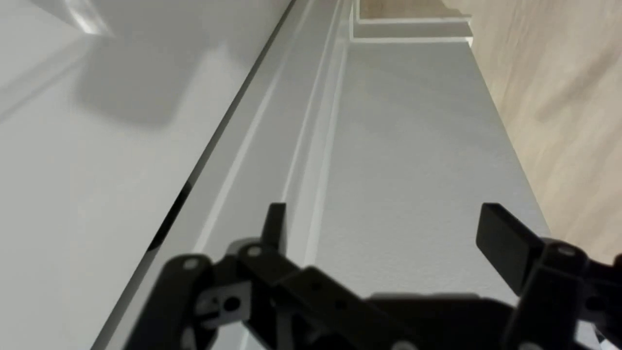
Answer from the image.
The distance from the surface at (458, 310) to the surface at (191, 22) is 39cm.
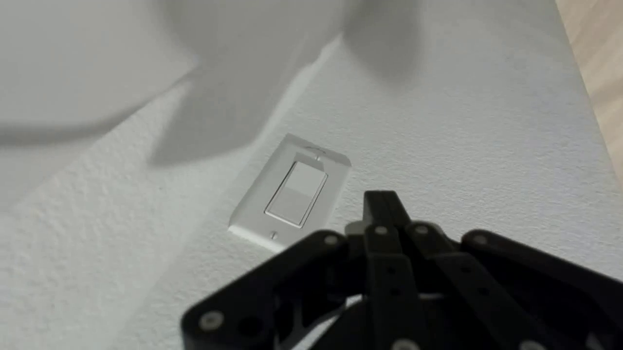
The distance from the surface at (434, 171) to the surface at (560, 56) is 42cm.
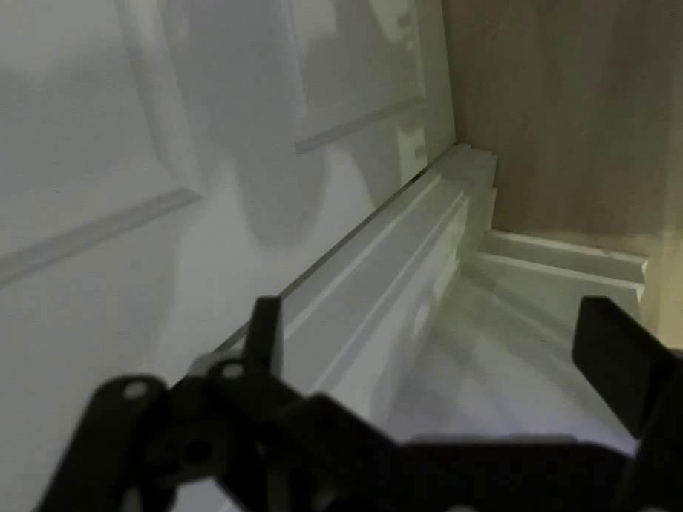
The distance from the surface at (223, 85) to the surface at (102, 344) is 25cm.
